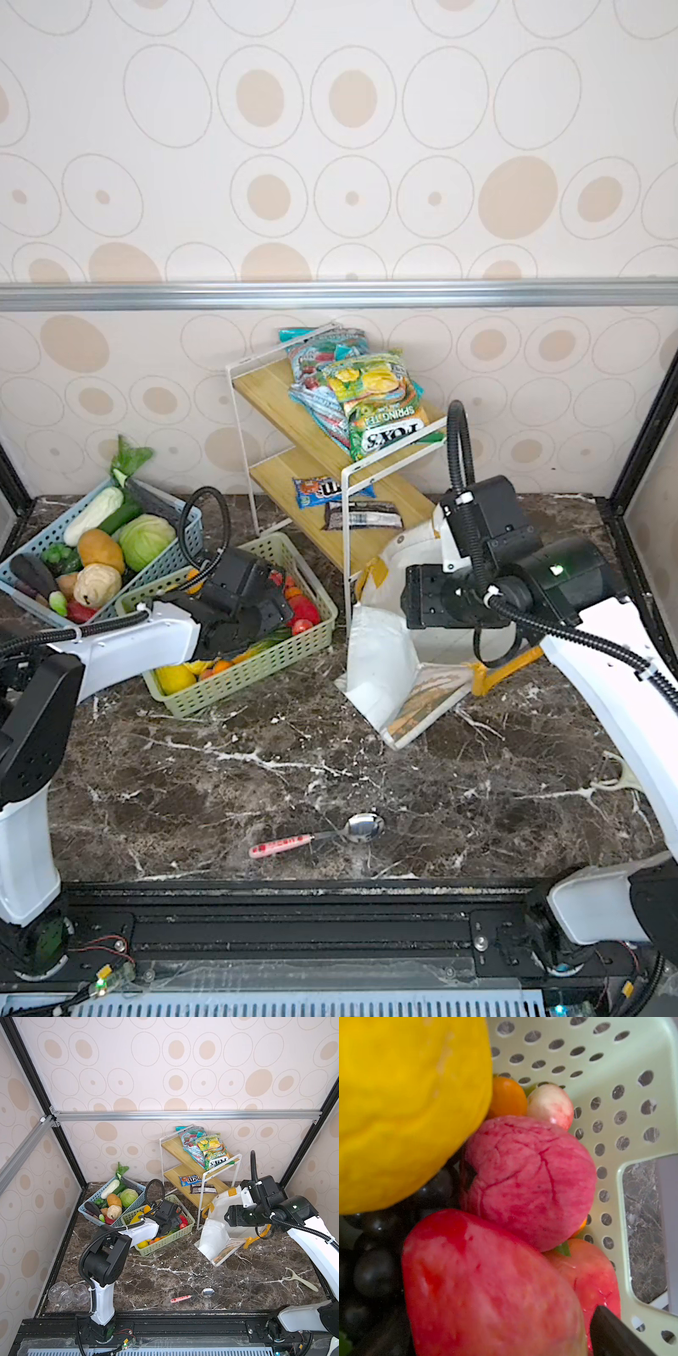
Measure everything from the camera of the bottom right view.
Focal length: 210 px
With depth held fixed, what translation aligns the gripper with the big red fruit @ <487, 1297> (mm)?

The offset is 3 millimeters left and 36 millimeters up.

